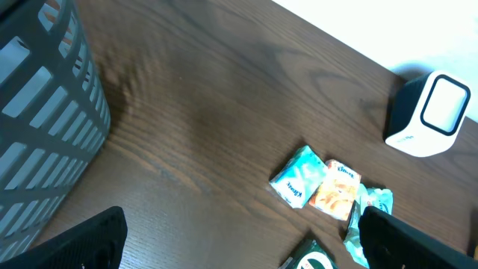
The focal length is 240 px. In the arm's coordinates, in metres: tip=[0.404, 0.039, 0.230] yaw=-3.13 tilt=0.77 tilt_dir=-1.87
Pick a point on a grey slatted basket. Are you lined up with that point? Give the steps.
Grey slatted basket: at (55, 119)
Where the gripper would land, going straight down: (187, 206)
Offset right in the image ≈ -0.105 m
Offset up in the image ≈ 0.060 m
Image right, in the arm's axes = (cos(yaw), sin(yaw)) = (cos(-3.13), sin(-3.13)) = (-1.000, -0.012)
Image up, in the arm's axes = (-sin(yaw), cos(yaw)) = (0.012, -1.000)
Move = offset right × image right + offset up × image up = -0.105 × (-1.000, -0.012) + 0.060 × (0.012, -1.000) = (0.106, -0.059) m
Target = tip + move = (0.404, 0.039) + (0.106, -0.059) = (0.510, -0.020) m
Length of the move = √(0.106² + (-0.059)²) = 0.121 m
Lined up (within 0.02 m)? 0.121 ≥ 0.02, so no
